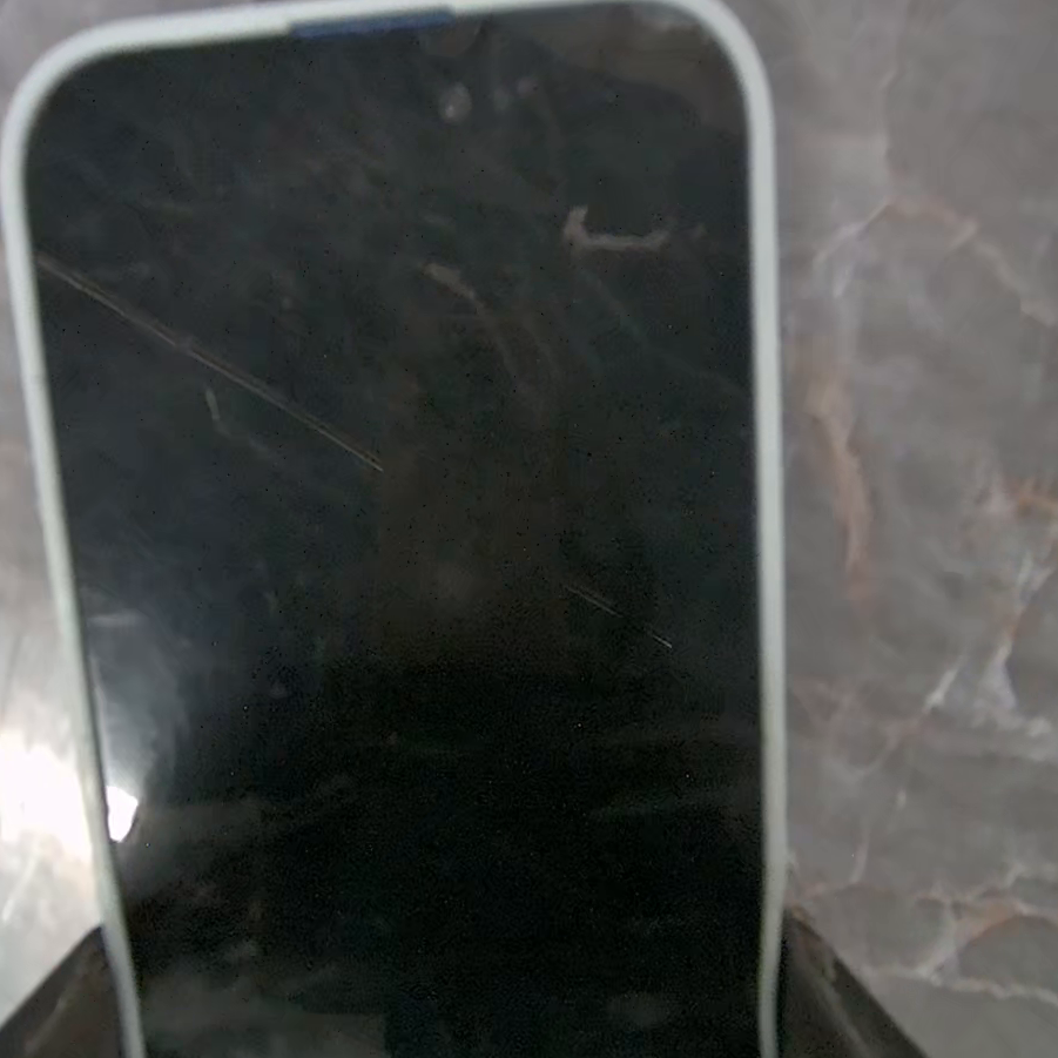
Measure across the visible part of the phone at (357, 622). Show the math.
Physical size ≈ 8.2 cm
Opposite edges: (62, 631), (779, 610)
Size in the image = √((779 - 62)² + (631 - 610)²) = 717 px
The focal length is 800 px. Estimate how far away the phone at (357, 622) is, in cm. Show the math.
Depth = focal length × physical size / size in the image = 800 × 8.2 / 717 = 9.1 cm
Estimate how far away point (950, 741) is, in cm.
9.4
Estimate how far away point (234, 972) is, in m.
0.093
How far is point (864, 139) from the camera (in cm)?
8.6
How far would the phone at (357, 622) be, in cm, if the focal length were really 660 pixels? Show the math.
Depth = focal length × physical size / size in the image = 660 × 8.2 / 717 = 7.5 cm
